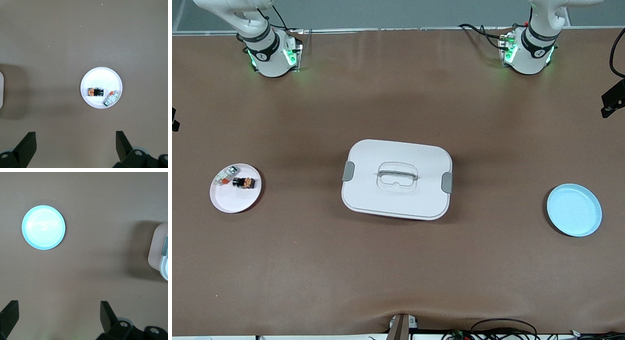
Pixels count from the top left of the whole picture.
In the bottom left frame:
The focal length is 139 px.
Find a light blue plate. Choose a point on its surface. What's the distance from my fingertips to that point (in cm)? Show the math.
Where the fingertips would meet: pixel (59, 308), depth ≈ 16.4 cm
Light blue plate: pixel (44, 228), depth ≈ 59.8 cm
Ahead = object depth - fingertip depth = 59.8 - 16.4 = 43.4 cm
Right of the fingertips ≈ -9.2 cm
Down from the fingertips ≈ -18.2 cm
Total distance = sqrt(ahead^2 + right^2 + down^2) = sqrt(43.4^2 + (-9.2)^2 + (-18.2)^2) = 48.0 cm
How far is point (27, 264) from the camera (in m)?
0.631
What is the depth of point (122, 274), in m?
0.624
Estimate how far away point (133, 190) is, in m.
0.567
